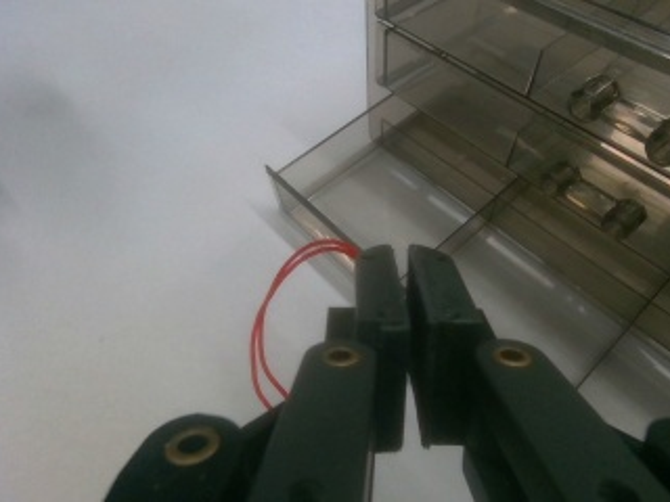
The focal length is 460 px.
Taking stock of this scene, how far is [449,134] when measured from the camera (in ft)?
0.663

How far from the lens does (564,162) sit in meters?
0.158

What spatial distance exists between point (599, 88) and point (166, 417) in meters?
0.188

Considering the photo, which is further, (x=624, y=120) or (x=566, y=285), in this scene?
(x=566, y=285)

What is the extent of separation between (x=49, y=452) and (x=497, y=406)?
182 millimetres

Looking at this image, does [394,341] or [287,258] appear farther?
[287,258]

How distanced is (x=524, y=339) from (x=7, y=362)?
216mm

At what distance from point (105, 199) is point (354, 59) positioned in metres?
0.174

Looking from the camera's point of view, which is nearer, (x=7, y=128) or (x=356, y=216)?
(x=356, y=216)

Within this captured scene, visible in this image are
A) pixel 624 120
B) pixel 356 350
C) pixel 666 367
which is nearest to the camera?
pixel 356 350

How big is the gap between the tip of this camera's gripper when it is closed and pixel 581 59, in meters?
0.090

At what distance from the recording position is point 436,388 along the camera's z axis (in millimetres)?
74

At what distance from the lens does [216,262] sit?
0.217 m

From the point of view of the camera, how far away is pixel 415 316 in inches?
3.25

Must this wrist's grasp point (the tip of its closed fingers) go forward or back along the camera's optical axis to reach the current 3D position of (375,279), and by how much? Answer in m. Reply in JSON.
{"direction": "back", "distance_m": 0.023}

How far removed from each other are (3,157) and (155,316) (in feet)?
0.499

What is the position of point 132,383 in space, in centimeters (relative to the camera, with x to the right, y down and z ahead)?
(-8.2, 5.4, 18.8)

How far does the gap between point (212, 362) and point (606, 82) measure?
173 millimetres

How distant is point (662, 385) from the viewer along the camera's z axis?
0.167 m

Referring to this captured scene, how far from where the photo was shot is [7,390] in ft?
0.627

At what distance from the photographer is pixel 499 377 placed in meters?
0.063

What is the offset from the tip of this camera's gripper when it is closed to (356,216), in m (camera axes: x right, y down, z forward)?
(-0.003, -0.023, 0.112)

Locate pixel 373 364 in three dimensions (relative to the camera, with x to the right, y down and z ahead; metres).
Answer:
(0.006, 0.017, 0.068)

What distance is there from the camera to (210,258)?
219 mm

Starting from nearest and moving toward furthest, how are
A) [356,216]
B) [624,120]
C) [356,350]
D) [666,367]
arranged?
[356,350] → [624,120] → [666,367] → [356,216]

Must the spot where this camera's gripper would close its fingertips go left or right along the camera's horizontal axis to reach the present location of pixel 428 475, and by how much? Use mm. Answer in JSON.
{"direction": "right", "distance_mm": 19}

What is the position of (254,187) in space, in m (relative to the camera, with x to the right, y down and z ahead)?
(-0.042, -0.034, 0.241)
